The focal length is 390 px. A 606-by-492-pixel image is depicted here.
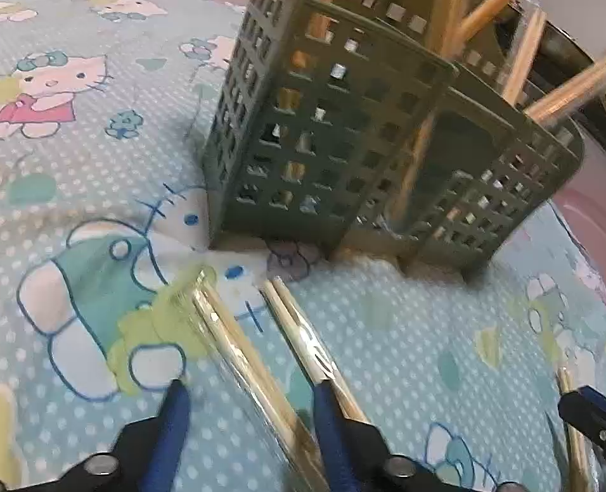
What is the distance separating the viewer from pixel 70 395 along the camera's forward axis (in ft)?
0.31

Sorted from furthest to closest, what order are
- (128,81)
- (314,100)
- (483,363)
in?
(128,81)
(483,363)
(314,100)

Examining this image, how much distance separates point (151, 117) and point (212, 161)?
0.06 m

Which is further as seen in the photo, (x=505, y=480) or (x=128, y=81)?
(x=128, y=81)

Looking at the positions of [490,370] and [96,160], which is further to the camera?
[490,370]

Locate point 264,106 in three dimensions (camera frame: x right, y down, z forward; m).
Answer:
(-0.012, -0.047, 0.126)

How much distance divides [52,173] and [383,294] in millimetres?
164

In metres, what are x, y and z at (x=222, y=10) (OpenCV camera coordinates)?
(-0.088, -0.301, 0.421)

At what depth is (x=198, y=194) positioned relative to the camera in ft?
0.58

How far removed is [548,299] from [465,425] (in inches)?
6.98

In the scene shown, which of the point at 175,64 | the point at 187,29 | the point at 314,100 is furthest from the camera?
the point at 187,29

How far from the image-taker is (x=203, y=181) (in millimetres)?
183

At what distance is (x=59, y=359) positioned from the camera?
0.10 meters

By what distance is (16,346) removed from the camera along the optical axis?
9.4 centimetres

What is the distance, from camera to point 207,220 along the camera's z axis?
6.57 inches

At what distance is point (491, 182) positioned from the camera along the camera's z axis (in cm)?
17.7

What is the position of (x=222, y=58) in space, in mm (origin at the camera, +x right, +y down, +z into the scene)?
(-62, -162, 302)

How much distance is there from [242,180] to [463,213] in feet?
0.38

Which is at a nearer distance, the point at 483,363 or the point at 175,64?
the point at 483,363

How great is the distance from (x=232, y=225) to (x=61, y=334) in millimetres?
84

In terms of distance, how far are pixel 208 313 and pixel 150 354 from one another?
0.090ft

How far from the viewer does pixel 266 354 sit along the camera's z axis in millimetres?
136

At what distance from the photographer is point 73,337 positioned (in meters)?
0.11
